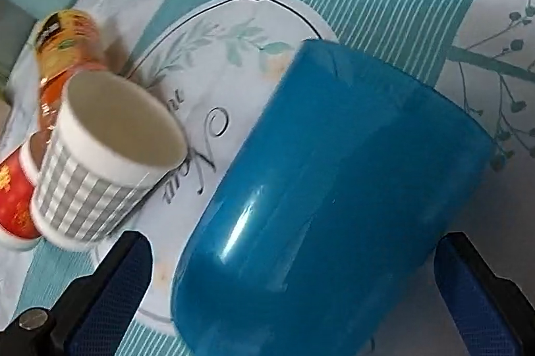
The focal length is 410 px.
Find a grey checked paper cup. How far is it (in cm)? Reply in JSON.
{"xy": [116, 142], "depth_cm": 17.4}
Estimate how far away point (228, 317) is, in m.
0.10
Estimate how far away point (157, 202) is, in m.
0.21
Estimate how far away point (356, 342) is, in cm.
10.7
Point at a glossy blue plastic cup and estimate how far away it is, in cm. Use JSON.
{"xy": [357, 166], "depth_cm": 9.7}
